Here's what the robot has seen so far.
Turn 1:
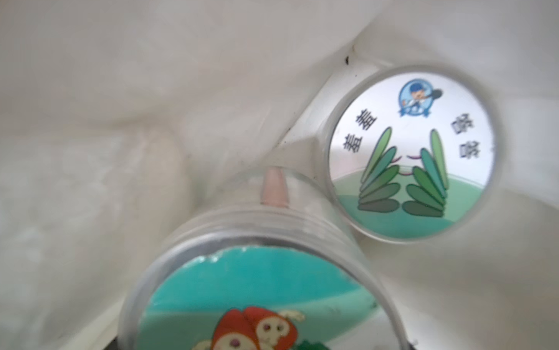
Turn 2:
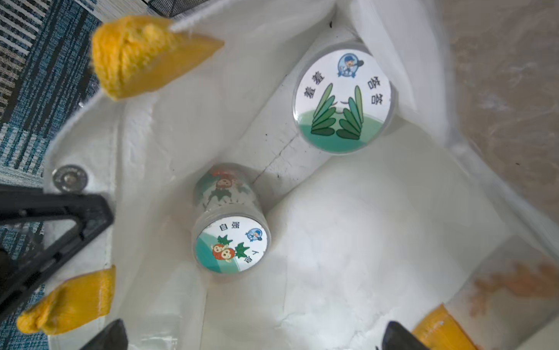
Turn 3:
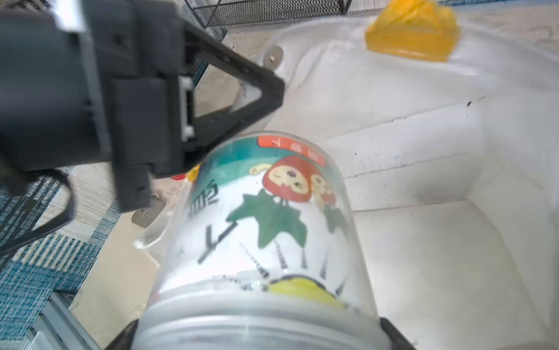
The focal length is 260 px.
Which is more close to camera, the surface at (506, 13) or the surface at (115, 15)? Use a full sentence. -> Of the surface at (506, 13) and the surface at (115, 15), the camera is closer to the surface at (115, 15).
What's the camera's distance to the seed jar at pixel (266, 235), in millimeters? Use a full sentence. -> The depth of the seed jar at pixel (266, 235) is 84 millimeters.
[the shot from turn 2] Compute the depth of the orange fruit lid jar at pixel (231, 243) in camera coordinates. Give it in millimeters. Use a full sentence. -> Seen from the camera, the orange fruit lid jar at pixel (231, 243) lies at a depth of 260 millimeters.
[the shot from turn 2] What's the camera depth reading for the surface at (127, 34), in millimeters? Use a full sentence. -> From where the picture was taken, the surface at (127, 34) is about 80 millimeters away.
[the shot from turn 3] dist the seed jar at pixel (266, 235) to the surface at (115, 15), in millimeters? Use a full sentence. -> In the real scene, the seed jar at pixel (266, 235) and the surface at (115, 15) are separated by 88 millimeters, point to point.
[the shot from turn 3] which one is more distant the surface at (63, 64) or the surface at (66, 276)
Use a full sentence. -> In terms of distance to the camera, between the surface at (63, 64) and the surface at (66, 276) the larger belongs to the surface at (66, 276).
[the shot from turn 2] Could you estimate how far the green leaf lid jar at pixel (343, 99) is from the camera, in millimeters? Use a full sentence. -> The distance between the lens and the green leaf lid jar at pixel (343, 99) is 217 millimeters.
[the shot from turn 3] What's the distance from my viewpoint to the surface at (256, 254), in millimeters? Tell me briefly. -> The surface at (256, 254) sits 79 millimeters from the camera.
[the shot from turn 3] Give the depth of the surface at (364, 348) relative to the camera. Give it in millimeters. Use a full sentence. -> Measured from the camera, the surface at (364, 348) is 71 millimeters away.
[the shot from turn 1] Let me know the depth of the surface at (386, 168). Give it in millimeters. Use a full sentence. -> From where the picture was taken, the surface at (386, 168) is about 129 millimeters away.
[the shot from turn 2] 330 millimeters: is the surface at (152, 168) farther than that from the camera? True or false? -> false
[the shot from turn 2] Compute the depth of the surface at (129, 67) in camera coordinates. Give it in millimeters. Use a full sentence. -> The camera sees the surface at (129, 67) at a depth of 82 millimeters.
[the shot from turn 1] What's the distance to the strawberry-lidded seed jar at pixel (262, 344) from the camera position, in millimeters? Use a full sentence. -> The distance from the camera to the strawberry-lidded seed jar at pixel (262, 344) is 66 millimeters.
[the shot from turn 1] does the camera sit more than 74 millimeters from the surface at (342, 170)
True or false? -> true
